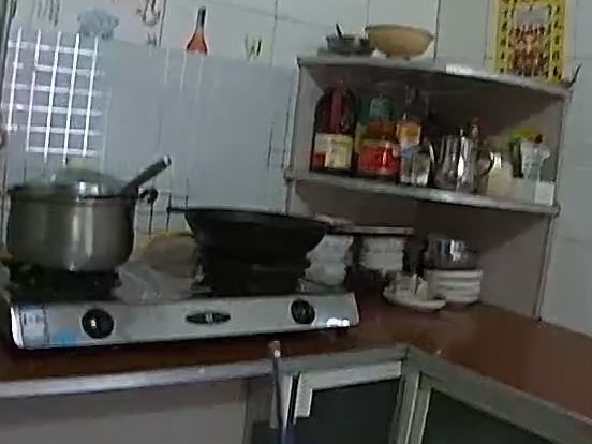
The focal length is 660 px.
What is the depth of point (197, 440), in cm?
123.1
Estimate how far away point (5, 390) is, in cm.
92.9
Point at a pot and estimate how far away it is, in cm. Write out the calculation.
Pixel: (69, 221)
Edges: (83, 169), (97, 271)
Apparent span = sqrt((97 - 83)^2 + (271 - 169)^2) = 103 px
Real span: about 18.7 cm
Depth = focal length * real span / apparent span = 660 * 18.7 / 103 = 119.8 cm
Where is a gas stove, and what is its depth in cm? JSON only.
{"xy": [134, 302], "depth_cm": 113.3}
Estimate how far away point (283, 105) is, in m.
1.82
